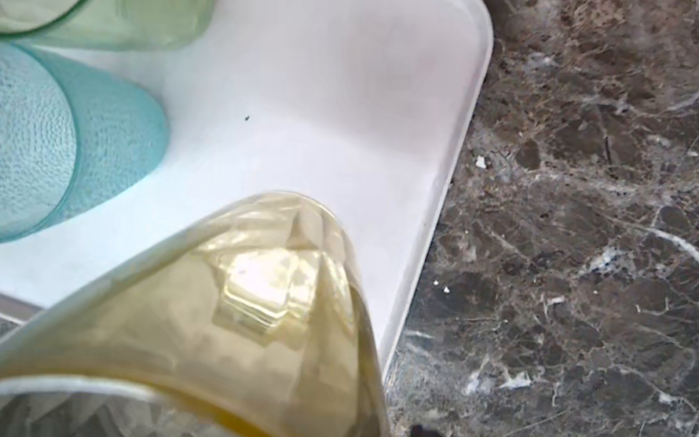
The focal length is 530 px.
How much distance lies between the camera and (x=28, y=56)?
0.213 meters

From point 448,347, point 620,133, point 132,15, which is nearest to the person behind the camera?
point 132,15

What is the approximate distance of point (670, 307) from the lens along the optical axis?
333 millimetres

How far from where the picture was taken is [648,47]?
30.5cm

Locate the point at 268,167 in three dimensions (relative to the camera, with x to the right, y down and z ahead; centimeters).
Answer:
(-4.9, -3.1, 33.1)

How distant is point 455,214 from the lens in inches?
13.05

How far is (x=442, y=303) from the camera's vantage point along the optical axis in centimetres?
34.3

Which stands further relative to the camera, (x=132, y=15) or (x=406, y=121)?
(x=406, y=121)

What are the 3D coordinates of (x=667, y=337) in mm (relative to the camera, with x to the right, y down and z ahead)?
(204, 70, 337)

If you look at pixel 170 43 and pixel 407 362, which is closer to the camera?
pixel 170 43

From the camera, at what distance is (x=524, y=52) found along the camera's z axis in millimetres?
311

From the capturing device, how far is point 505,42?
31.1 centimetres

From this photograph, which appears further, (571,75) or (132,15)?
(571,75)

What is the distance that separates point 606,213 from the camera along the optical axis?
1.067ft

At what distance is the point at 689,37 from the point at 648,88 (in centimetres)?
3.8

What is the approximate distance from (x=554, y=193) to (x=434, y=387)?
0.139 metres

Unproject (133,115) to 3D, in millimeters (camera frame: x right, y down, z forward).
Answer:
(-110, -50, 274)

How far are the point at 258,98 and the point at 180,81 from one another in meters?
0.049

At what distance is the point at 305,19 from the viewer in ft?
1.025

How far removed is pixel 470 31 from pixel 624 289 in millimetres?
180

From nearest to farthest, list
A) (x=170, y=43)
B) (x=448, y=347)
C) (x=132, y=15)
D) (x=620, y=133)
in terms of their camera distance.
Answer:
(x=132, y=15) → (x=170, y=43) → (x=620, y=133) → (x=448, y=347)

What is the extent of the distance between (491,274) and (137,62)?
25.3cm

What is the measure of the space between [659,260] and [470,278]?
120 mm
